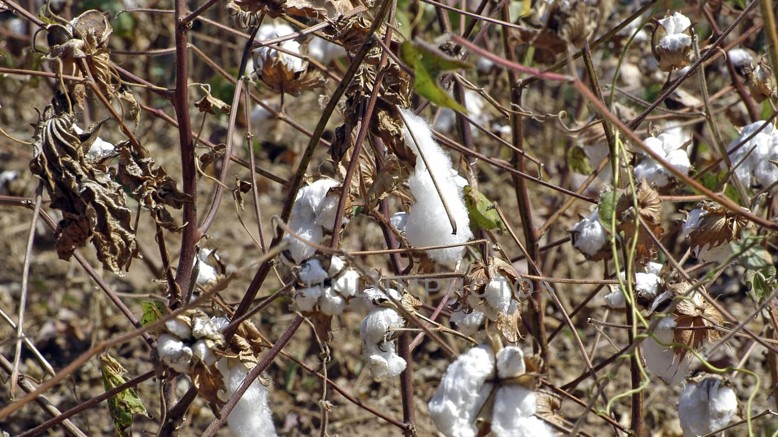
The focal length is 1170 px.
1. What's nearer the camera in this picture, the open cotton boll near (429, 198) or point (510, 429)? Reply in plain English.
I'd say point (510, 429).
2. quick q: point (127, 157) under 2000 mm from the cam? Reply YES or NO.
YES
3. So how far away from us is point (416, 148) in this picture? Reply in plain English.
Maybe 705 mm.
